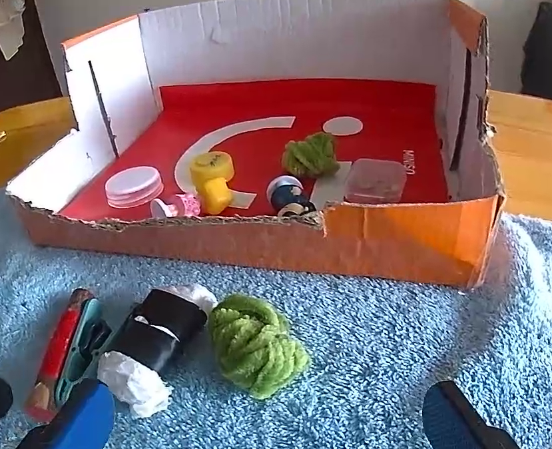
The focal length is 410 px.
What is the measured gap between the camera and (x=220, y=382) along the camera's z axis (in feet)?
0.523

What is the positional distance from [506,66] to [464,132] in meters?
1.162

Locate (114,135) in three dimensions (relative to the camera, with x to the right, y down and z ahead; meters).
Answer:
(-0.135, -0.078, 0.325)

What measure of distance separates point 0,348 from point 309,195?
0.204 m

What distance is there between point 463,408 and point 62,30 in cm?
180.4

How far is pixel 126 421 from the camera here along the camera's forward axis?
14.8 centimetres

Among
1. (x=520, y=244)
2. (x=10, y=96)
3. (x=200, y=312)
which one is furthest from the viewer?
(x=10, y=96)

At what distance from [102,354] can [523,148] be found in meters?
0.340

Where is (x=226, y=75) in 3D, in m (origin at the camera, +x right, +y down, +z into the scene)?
(-0.045, -0.137, 0.359)

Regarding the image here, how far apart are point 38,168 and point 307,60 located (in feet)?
0.758

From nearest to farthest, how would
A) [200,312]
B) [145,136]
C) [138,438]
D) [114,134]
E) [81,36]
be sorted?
[138,438] → [200,312] → [81,36] → [114,134] → [145,136]

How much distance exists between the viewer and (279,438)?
0.452ft

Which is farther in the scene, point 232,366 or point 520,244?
point 520,244

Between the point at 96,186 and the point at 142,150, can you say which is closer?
the point at 96,186

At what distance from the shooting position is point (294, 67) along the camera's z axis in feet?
1.120

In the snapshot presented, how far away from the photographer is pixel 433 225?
0.156 metres

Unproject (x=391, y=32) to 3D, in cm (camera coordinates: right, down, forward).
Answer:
(9.3, -15.7, 30.0)

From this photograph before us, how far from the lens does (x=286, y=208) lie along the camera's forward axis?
20.4 cm

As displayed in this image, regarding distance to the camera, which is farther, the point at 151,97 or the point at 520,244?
the point at 151,97

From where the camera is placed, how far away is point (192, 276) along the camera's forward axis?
0.211m

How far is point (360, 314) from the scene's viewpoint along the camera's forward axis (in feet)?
0.591

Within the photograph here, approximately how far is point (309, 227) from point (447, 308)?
80 millimetres

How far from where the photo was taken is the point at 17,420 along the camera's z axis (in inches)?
5.82
